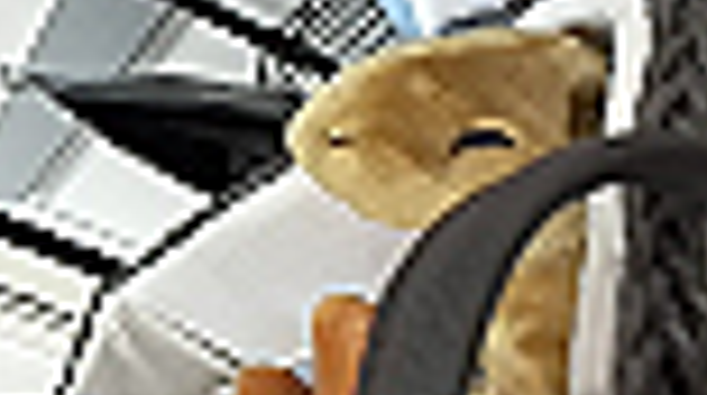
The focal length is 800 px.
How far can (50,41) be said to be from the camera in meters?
1.010

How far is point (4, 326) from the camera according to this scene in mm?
2917

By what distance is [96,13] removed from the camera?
3.081ft

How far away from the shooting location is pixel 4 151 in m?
1.318

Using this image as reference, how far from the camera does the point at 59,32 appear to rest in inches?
38.73

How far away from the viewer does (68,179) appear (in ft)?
4.720
